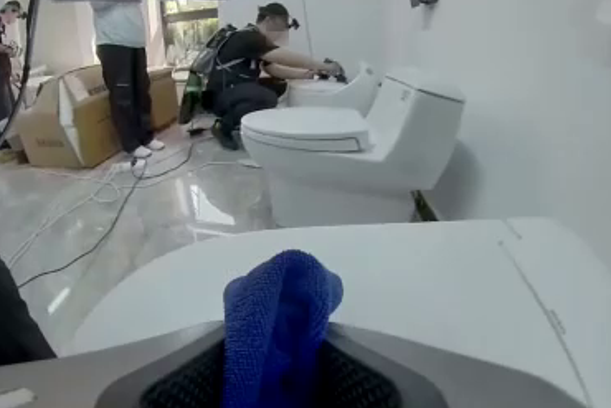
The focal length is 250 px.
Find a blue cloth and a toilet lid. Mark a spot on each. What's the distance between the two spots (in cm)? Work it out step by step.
Blue cloth: at (266, 397), depth ≈ 7.4 cm
Toilet lid: at (314, 129), depth ≈ 78.3 cm
Gap across the image ≈ 31.2 cm
Depth gap = 78.3 − 7.4 = 70.9 cm
Straight-line distance = √(gap across the image² + depth gap²) = √(31.2² + 70.9²) = 77.5 cm
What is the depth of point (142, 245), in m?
0.96
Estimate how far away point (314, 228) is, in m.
0.33
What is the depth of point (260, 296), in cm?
8.8
